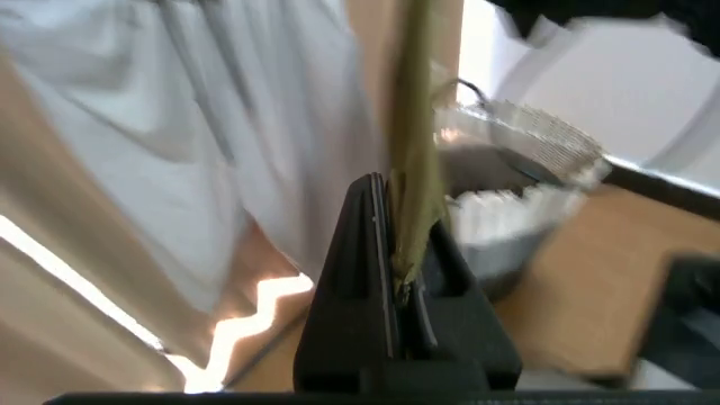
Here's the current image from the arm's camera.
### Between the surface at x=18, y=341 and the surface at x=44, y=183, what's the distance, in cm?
28.4

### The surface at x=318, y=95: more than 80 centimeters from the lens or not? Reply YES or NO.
NO

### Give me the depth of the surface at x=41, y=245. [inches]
22.1

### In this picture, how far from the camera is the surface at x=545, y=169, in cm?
94.4

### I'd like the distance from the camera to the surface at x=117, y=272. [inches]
26.4

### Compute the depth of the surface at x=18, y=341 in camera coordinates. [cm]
60.2

